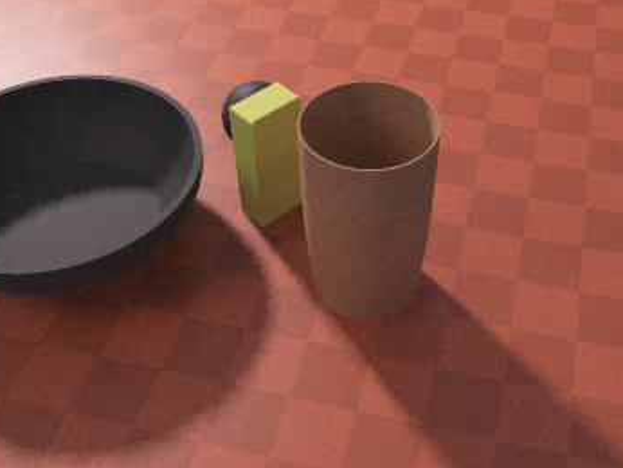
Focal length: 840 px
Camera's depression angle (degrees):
46
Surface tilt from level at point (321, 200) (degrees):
89
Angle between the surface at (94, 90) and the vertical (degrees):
9
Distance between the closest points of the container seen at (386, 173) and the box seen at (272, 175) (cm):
3.5
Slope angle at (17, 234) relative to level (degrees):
0
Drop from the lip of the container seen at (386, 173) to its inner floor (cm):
10.2
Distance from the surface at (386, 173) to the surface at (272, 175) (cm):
11.7
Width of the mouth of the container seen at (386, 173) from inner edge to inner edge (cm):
6.1
